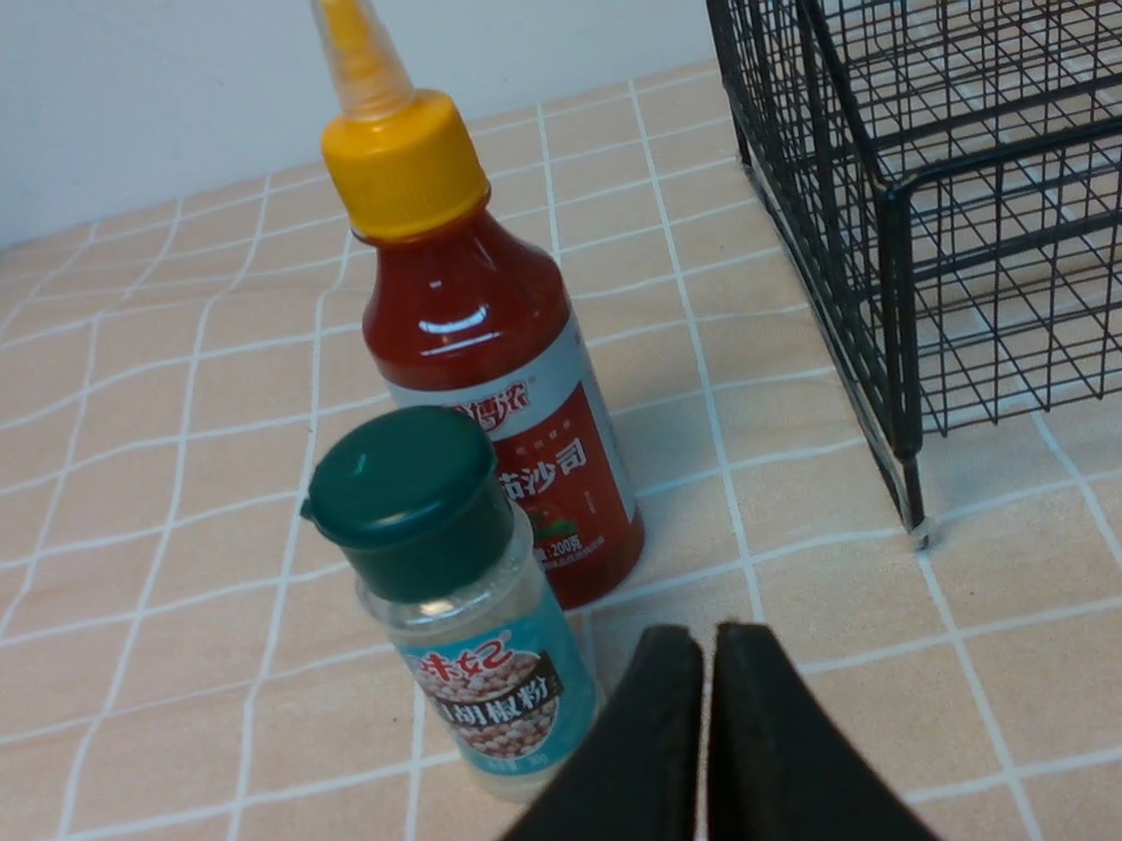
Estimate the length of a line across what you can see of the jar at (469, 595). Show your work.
True span ≈ 3.3 cm
Endpoints: (394, 646), (533, 553)
Apparent span = √((533 - 394)² + (646 - 553)²) = 167 px
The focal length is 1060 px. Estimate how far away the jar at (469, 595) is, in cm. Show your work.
Depth = focal length × true span / apparent span = 1060 × 3.3 / 167 = 20.9 cm
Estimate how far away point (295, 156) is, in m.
0.54
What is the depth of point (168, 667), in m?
0.31
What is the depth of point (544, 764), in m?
0.25
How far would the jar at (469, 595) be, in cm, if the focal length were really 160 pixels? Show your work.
Depth = focal length × true span / apparent span = 160 × 3.3 / 167 = 3.2 cm
